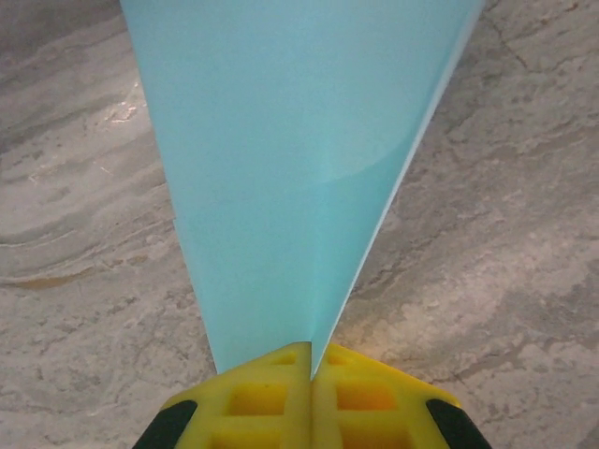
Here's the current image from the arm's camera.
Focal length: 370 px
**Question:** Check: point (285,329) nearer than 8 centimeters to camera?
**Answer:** no

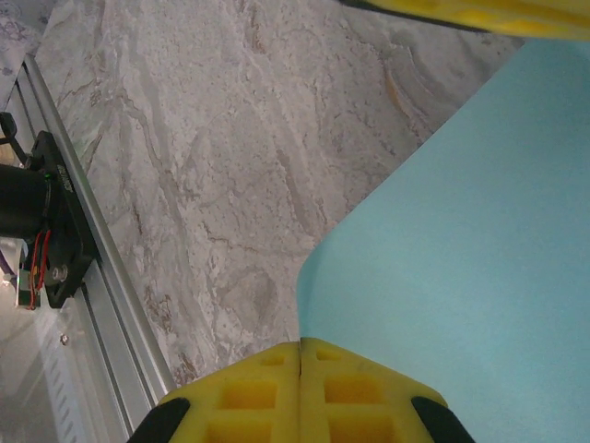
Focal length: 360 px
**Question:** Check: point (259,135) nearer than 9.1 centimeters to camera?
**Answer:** no

